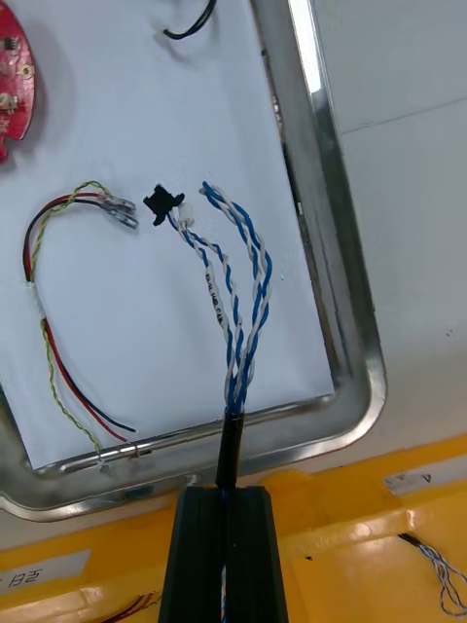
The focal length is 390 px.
Q: I'm trying to tell which is farther from the camera, the spot at pixel <53, 406> or the spot at pixel <334, 151>.
A: The spot at pixel <53, 406>, by depth.
Q: how far is it the spot at pixel <436, 38> to the white-lined metal tray at <332, 244>
A: Around 12.8 centimeters, point to point.
Q: Tell me the distance between the camera and the white-lined metal tray at <332, 244>.
A: Looks like 22.1 centimeters.
Q: From the camera, how far is the spot at pixel <402, 464>?
A: It's roughly 25.8 centimeters from the lens.
Q: In this picture, how far from the camera is the spot at pixel <76, 200>?
A: I'd estimate 22.2 centimeters.
